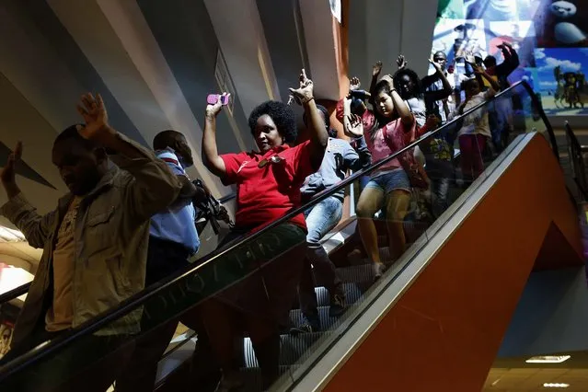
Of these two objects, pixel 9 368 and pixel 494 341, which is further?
pixel 494 341

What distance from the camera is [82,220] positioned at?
84.6 inches

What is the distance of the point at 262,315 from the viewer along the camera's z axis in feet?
7.75

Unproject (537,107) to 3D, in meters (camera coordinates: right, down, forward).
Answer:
(2.80, -1.02, 7.02)

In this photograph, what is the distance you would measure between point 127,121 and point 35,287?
5.72 metres

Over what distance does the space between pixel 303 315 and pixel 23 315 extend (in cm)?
107

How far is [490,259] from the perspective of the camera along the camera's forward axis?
425 cm

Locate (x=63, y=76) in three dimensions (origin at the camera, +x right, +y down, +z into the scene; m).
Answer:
(-2.43, -1.26, 6.46)

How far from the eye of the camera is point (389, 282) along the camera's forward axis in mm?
3158

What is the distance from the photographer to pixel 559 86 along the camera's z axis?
56.8ft

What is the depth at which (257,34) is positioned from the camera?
287 inches

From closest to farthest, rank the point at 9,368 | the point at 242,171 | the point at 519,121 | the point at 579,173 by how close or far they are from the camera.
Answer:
1. the point at 9,368
2. the point at 242,171
3. the point at 519,121
4. the point at 579,173

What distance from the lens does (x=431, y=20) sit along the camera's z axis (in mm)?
10375

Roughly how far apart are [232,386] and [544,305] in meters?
6.04

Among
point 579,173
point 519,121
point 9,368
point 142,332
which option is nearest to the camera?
point 9,368

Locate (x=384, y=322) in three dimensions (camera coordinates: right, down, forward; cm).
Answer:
(42, 58, 283)

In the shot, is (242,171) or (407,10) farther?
(407,10)

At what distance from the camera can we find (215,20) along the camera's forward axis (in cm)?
677

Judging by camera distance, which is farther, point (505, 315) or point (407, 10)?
point (407, 10)

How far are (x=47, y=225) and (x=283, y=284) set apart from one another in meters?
1.05

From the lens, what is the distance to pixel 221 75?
7.76m

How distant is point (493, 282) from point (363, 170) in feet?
4.85

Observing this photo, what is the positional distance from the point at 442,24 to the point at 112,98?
1267 centimetres
